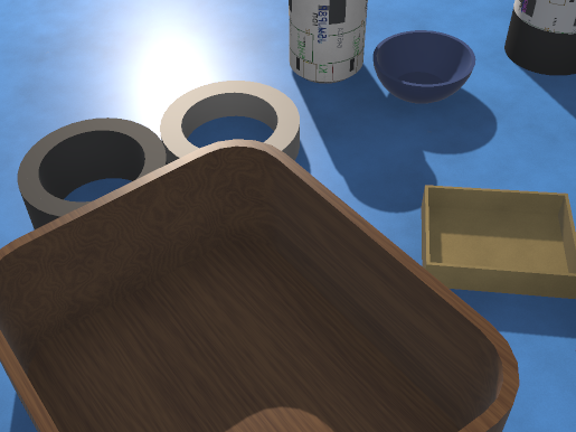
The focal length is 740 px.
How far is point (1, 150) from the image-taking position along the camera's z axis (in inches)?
23.51

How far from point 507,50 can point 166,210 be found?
37.0cm

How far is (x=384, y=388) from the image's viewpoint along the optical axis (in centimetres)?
43.5

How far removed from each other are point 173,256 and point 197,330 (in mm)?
56

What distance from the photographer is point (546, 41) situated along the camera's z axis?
634 millimetres

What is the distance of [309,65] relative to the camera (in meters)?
0.637

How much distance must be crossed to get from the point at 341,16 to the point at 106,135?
21.2cm

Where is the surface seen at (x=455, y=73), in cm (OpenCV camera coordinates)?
(13.8, -11.9, 63.8)

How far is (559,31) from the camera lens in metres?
0.624

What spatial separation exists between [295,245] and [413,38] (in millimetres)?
259

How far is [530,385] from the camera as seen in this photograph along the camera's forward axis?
0.441 meters

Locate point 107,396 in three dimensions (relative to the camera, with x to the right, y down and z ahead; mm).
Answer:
(-107, 108, 430)

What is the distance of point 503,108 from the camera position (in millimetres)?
623

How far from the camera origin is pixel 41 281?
0.426 metres
